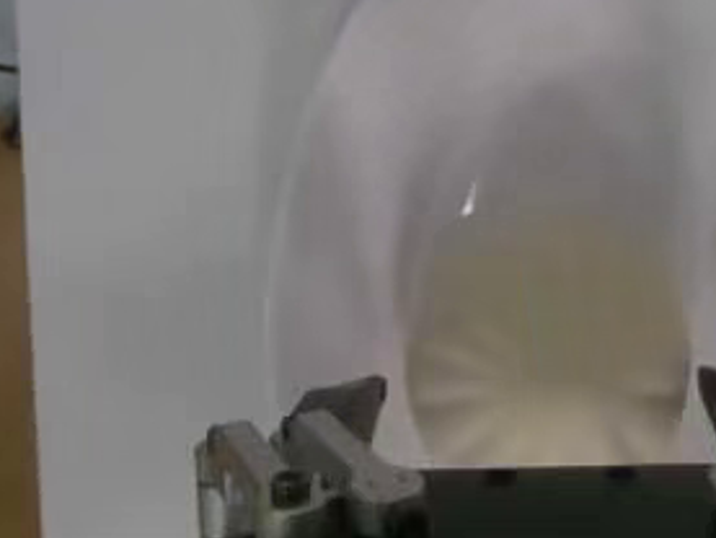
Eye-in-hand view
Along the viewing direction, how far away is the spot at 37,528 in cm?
119.1 centimeters
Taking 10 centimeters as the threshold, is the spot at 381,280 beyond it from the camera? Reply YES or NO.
YES
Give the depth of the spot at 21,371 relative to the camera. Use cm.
116.4 centimeters
